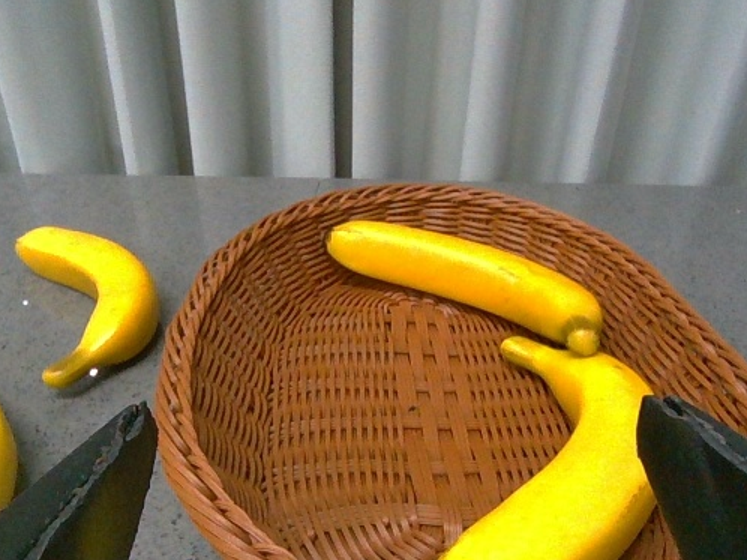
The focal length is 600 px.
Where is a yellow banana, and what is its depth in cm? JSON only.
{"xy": [491, 280], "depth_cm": 36.0}
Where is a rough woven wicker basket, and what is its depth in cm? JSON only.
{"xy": [345, 416], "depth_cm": 30.7}
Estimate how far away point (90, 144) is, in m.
0.669
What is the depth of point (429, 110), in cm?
64.0
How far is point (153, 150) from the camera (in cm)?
65.2
